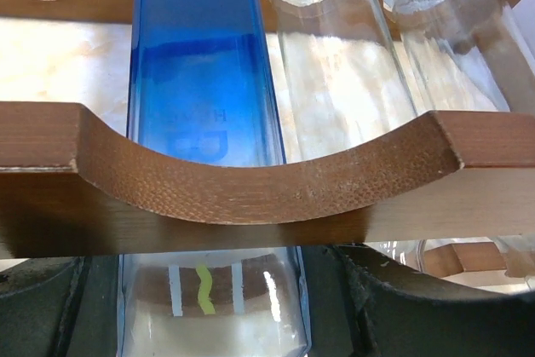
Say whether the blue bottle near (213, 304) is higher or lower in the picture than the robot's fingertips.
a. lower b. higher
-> a
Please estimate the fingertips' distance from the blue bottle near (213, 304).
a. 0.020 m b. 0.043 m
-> b
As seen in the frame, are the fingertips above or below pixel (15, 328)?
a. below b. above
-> b
